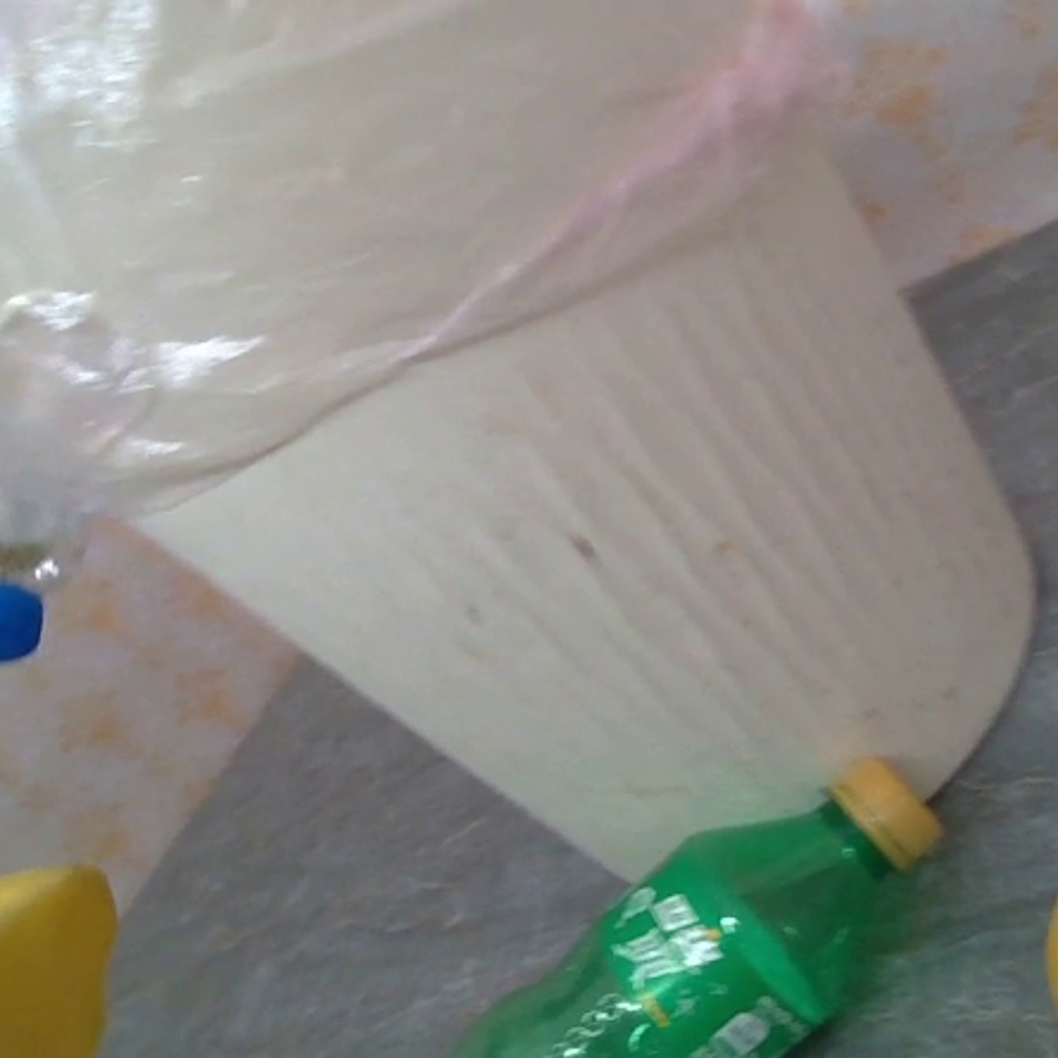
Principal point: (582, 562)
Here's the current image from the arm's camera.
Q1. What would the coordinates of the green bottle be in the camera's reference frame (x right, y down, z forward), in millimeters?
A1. [37, 103, 242]

